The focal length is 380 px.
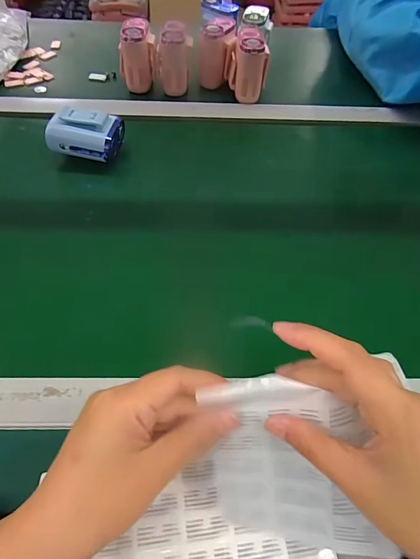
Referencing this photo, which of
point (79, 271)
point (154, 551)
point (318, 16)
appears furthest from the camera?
point (318, 16)

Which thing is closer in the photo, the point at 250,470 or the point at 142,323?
the point at 250,470

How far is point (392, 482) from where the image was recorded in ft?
0.55

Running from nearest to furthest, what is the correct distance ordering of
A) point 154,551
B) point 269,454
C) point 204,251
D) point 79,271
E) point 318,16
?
point 269,454
point 154,551
point 79,271
point 204,251
point 318,16

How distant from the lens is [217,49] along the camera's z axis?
58.3 centimetres

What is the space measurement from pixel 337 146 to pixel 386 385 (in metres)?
0.54

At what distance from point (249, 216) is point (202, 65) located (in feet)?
0.82

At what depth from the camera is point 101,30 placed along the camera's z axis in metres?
0.74

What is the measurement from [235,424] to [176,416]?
3.3 cm

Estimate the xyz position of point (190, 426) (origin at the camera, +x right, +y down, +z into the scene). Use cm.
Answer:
(-1.0, 7.6, 19.7)

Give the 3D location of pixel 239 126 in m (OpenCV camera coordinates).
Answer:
(0.050, -0.259, 0.643)

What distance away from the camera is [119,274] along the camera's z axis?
56.3cm

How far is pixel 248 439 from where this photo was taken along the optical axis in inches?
8.45

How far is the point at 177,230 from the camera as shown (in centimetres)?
60.1

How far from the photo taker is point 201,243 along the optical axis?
60.8cm

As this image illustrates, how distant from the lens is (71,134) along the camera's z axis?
0.48 metres

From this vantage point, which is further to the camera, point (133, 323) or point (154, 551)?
point (133, 323)

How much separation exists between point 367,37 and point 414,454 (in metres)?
0.68

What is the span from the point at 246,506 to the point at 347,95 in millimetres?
821

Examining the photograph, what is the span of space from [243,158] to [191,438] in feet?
1.78

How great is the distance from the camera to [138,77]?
1.950 ft

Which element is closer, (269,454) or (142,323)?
(269,454)

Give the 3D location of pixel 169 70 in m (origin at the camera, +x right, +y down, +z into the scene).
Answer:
(-0.062, -0.321, 0.582)
